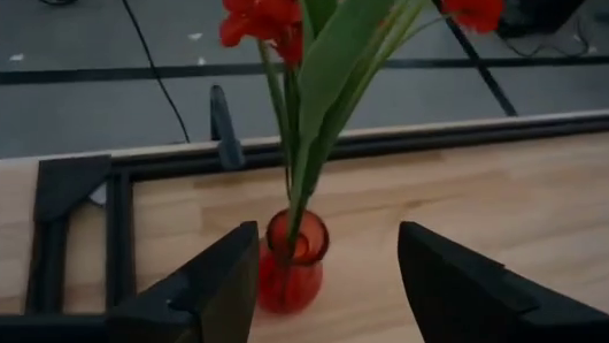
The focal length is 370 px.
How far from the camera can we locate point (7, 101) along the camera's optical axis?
1.400m

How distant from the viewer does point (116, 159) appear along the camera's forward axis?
0.350m

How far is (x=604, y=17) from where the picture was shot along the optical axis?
2.617 m

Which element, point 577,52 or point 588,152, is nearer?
point 588,152

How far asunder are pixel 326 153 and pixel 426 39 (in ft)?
6.994

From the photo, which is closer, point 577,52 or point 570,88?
point 570,88

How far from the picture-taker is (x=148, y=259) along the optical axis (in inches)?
12.68

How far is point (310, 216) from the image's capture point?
0.256 m

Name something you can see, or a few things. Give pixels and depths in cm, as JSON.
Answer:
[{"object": "vase", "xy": [294, 267], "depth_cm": 26.4}, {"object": "black clamp post", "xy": [224, 127], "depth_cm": 37.1}]

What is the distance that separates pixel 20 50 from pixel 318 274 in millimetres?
1830

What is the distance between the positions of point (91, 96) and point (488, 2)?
1.627 metres

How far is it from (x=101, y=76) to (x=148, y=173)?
4.758 ft

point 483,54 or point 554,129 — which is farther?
point 483,54

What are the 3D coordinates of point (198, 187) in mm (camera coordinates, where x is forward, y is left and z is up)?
(369, 106, -16)

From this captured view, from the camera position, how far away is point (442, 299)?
0.080 metres

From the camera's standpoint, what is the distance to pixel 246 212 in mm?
365

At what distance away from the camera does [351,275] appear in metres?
0.351

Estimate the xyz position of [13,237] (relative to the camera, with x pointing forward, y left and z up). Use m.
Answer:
(0.303, 0.244, -0.055)
